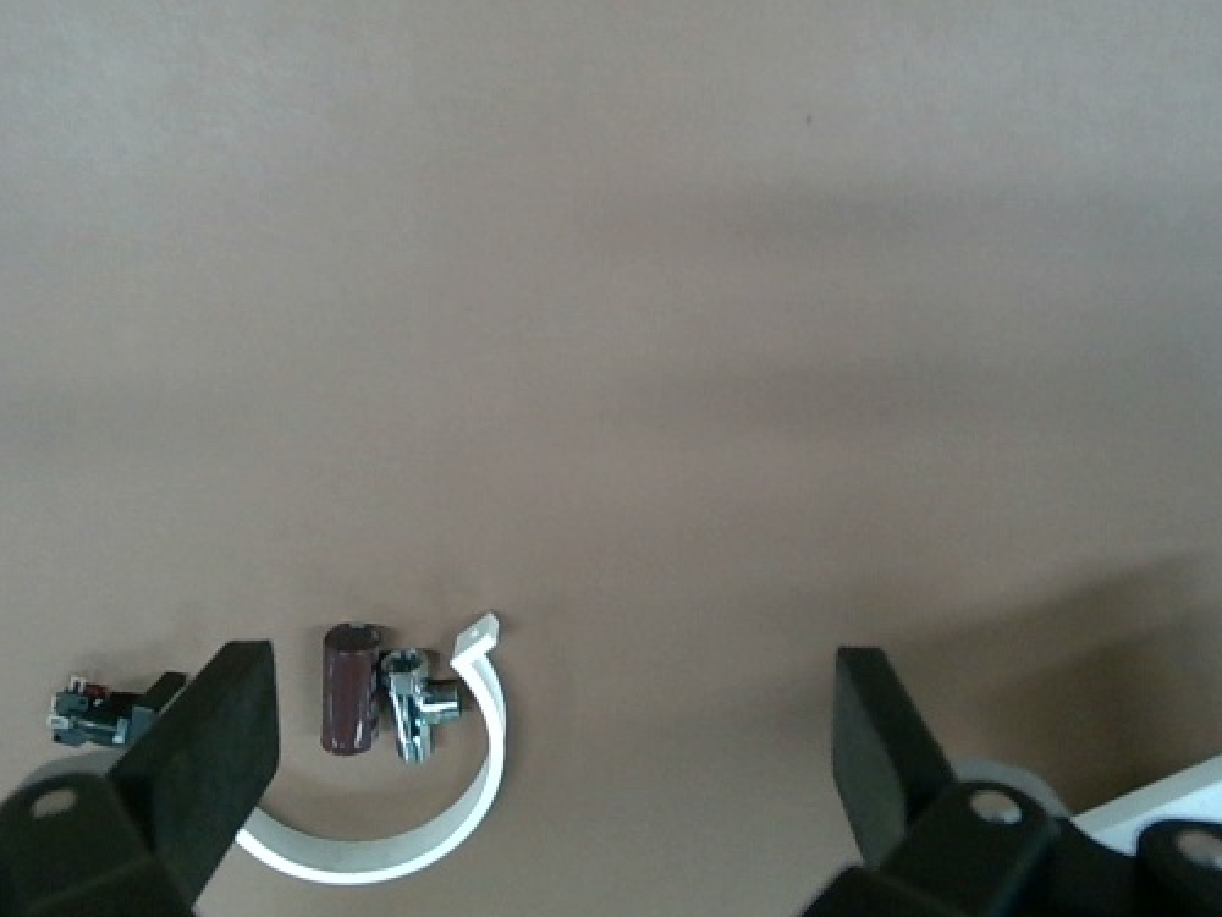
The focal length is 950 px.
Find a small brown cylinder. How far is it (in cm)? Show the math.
Position in the image: (353, 646)
Edge pixels: (350, 754), (353, 625)
Size in the image = sqrt((353 - 350)^2 + (754 - 625)^2) = 129 px
True size ≈ 6.6 cm
Depth = focal length * true size / size in the image = 950 * 6.6 / 129 = 48.6 cm
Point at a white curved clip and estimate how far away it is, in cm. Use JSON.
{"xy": [326, 861], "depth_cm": 51.7}
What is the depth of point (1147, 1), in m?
0.475
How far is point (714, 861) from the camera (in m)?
0.557
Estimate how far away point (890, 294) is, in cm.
49.4
